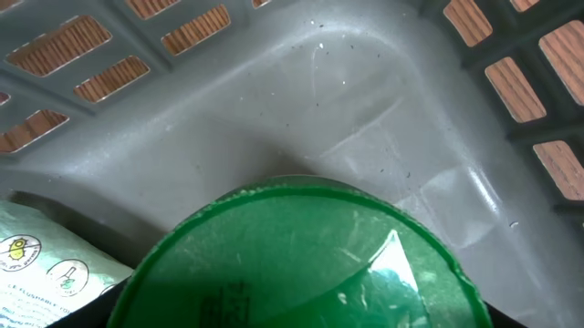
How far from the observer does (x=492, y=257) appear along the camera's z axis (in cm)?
13.3

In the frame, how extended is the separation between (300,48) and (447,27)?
6.1cm

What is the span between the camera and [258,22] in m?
0.117

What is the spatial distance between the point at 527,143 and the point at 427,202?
0.148 feet

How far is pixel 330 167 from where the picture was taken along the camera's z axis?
0.132 m

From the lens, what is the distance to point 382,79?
132mm

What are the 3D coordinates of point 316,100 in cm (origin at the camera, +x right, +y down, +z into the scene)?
(1.0, -2.8, 13.2)

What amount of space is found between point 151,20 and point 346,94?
0.263 feet

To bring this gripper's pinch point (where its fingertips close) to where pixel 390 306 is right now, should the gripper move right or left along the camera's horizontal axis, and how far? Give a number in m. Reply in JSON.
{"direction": "right", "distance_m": 0.019}

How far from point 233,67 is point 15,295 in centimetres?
11.5

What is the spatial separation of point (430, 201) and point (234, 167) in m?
0.089

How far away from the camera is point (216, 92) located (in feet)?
0.424

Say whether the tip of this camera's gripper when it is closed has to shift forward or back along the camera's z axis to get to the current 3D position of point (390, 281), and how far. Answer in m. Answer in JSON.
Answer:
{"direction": "back", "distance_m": 0.041}

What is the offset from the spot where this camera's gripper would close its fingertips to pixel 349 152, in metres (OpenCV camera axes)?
(0.026, -0.039, 0.038)

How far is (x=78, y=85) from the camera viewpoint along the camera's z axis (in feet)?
0.321

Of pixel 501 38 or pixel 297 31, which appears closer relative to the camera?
pixel 501 38

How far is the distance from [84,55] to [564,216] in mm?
184

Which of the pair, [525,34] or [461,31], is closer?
[525,34]

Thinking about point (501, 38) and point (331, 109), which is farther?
point (331, 109)

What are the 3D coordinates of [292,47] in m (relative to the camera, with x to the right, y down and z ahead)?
(0.000, -0.051, 0.130)

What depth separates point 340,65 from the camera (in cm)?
13.2

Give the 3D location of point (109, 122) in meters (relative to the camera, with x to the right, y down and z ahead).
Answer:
(-0.076, -0.017, 0.121)

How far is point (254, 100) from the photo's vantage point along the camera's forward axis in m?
0.131

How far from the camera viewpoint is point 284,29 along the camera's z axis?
12.5 cm

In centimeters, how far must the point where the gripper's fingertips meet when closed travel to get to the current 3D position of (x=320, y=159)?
5.3
